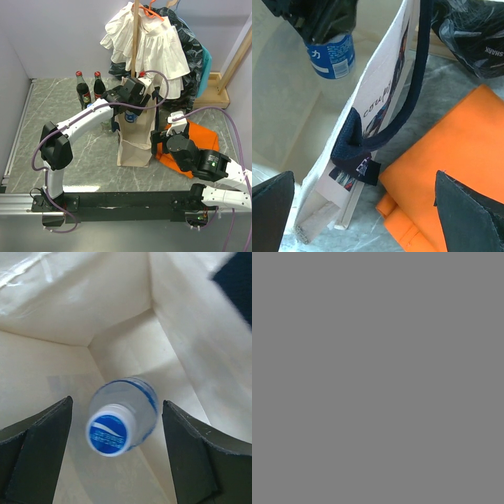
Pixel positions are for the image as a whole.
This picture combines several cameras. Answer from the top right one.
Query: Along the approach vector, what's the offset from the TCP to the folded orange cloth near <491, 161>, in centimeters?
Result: 14.1 cm.
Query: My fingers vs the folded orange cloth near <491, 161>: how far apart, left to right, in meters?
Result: Right by 0.186 m.
